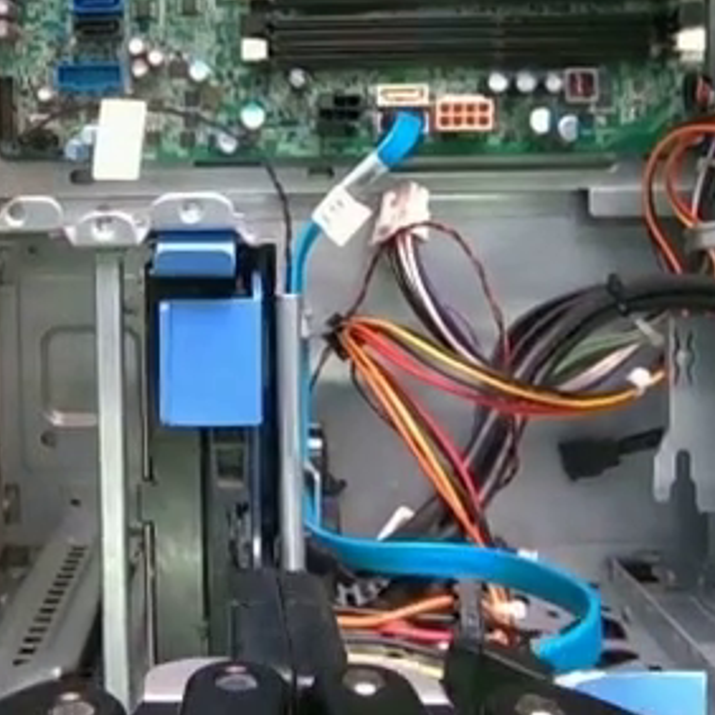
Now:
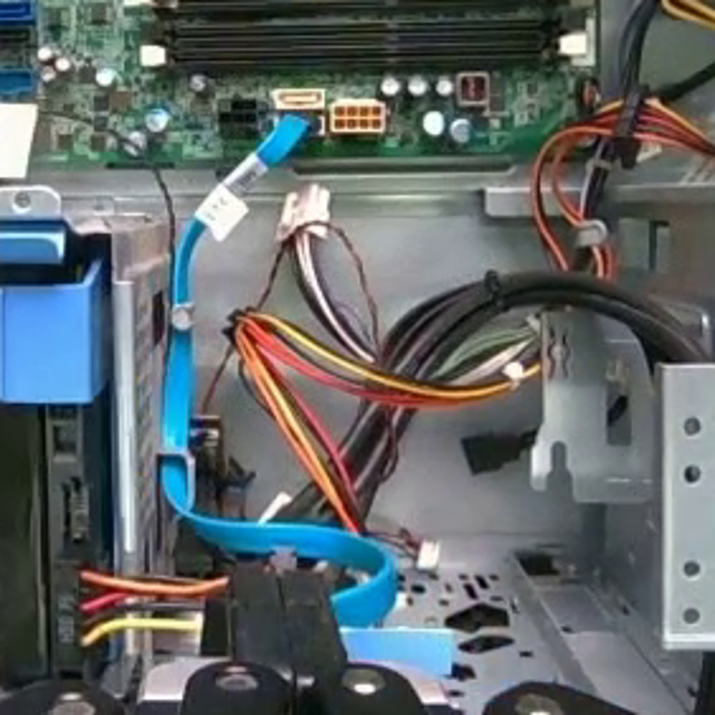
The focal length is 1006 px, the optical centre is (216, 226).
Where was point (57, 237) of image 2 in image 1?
[228, 248]
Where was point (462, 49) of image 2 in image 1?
[571, 44]
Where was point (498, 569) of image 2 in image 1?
[597, 576]
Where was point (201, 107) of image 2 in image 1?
[296, 103]
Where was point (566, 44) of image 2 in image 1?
[683, 39]
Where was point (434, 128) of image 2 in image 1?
[541, 125]
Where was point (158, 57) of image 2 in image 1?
[259, 50]
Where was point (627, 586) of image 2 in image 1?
out of view
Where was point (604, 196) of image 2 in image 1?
out of view
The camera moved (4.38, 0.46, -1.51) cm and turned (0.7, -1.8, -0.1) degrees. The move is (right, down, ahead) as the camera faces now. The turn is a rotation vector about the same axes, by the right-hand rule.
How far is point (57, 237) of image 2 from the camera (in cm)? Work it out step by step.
In image 1: (228, 248)
Lens distortion: small
With the camera's turn undone = (228, 248) rotated by (-0.7, 1.8, 0.1) degrees = (260, 260)
Disparity in x = 260 − 57 = 203 px
Pixels from centre = 260 − 216 = 44 px
Depth = (focal length × move right − pixels from centre × move ahead) / disparity = (1006 × 4.38 − 44 × (-1.51)) / 203 = (4406.28 − (-66.44)) / 203 = 4472.72 / 203 = 22.0 cm
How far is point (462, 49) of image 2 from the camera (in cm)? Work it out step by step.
In image 1: (571, 44)
Lens distortion: small
With the camera's turn undone = (571, 44) rotated by (-0.7, 1.8, 0.1) degrees = (606, 55)
Disparity in x = 606 − 462 = 144 px
Pixels from centre = 606 − 216 = 390 px
Depth = (focal length × move right − pixels from centre × move ahead) / disparity = (1006 × 4.38 − 390 × (-1.51)) / 144 = (4406.28 − (-588.9)) / 144 = 4995.18 / 144 = 34.7 cm
